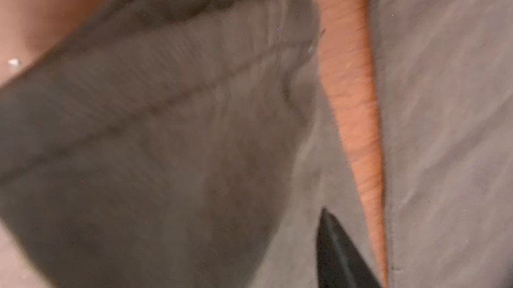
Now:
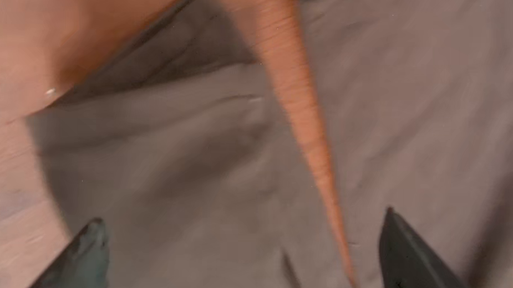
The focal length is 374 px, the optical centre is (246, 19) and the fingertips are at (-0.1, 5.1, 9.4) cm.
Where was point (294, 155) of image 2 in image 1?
[341, 159]
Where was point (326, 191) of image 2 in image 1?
[371, 208]
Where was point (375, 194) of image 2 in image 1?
[427, 212]
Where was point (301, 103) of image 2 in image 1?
[356, 97]
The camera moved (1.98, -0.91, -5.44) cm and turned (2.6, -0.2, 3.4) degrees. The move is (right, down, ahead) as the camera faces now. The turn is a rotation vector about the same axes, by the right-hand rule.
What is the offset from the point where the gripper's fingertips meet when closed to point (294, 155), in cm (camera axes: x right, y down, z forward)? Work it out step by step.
In image 1: (341, 159)
Lens distortion: small
With the camera's turn undone = (341, 159) rotated by (-2.6, 0.2, -3.4) degrees = (353, 173)
Parallax in x = 353 - 294 = 59 px
Pixels from centre = 353 - 246 = 107 px
Depth = (focal length * move right - pixels from centre * move ahead) / parallax = (374 * 1.98 - 107 * (-5.44)) / 59 = (740.52 - (-582.08)) / 59 = 1322.6 / 59 = 22.4 cm
Right of the camera ~ 2.9 cm
Down from the camera ~ 7.6 cm
Offset = (right, down, depth) - fingertips = (2.9, 7.6, 22.4) - (-0.1, 5.1, 9.4) = (3.0, 2.5, 13.0) cm
Between the fingers? no
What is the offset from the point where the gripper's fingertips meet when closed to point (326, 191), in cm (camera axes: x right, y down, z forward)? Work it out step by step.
In image 1: (371, 208)
Lens distortion: small
With the camera's turn undone = (371, 208) rotated by (-2.6, 0.2, -3.4) degrees = (387, 222)
Parallax in x = 387 - 326 = 61 px
Pixels from centre = 387 - 246 = 141 px
Depth = (focal length * move right - pixels from centre * move ahead) / parallax = (374 * 1.98 - 141 * (-5.44)) / 61 = (740.52 - (-767.04)) / 61 = 1507.56 / 61 = 24.7 cm
Right of the camera ~ 5.3 cm
Down from the camera ~ 10.7 cm
Offset = (right, down, depth) - fingertips = (5.3, 10.7, 24.7) - (-0.1, 5.1, 9.4) = (5.4, 5.6, 15.3) cm
Between the fingers? no
